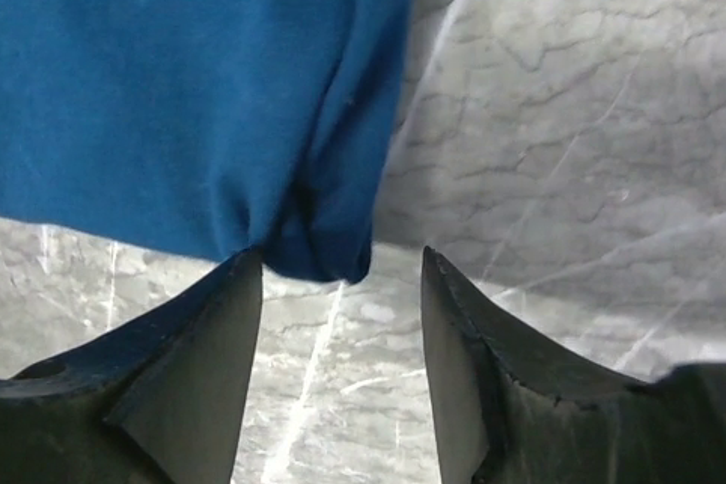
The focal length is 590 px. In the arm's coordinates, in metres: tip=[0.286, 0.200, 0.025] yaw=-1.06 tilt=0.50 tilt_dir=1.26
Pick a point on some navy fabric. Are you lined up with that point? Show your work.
Navy fabric: at (134, 36)
Going straight down, the gripper lands at: (339, 265)
Offset right in the image ≈ -0.046 m
Offset up in the image ≈ 0.055 m
Image right, in the arm's axes = (cos(yaw), sin(yaw)) = (cos(-1.06), sin(-1.06)) = (0.489, -0.872)
Image up, in the arm's axes = (-sin(yaw), cos(yaw)) = (0.872, 0.489)
Move = offset right * image right + offset up * image up = -0.046 * (0.489, -0.872) + 0.055 * (0.872, 0.489) = (0.025, 0.067) m
Target = tip + move = (0.286, 0.200) + (0.025, 0.067) = (0.311, 0.267) m
Length of the move = sqrt(0.025^2 + 0.067^2) = 0.072 m
Lined up (within 0.02 m)? 0.072 >= 0.02, so no
